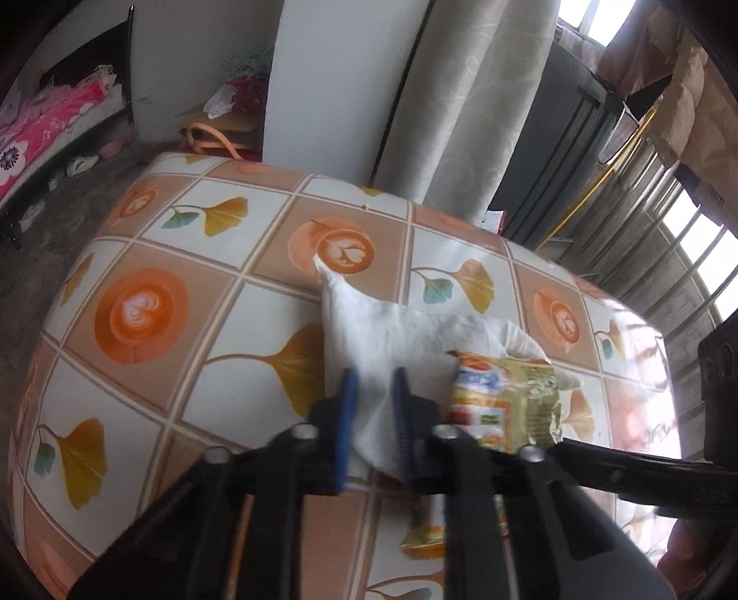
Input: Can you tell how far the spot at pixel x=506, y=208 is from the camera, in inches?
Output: 26.9
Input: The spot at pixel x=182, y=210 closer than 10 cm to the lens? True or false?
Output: False
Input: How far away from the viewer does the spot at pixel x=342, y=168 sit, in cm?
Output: 63.1
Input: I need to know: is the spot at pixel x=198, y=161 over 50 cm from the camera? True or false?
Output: False
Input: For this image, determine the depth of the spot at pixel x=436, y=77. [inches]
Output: 15.2
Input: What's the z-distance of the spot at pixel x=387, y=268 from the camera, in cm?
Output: 19.6
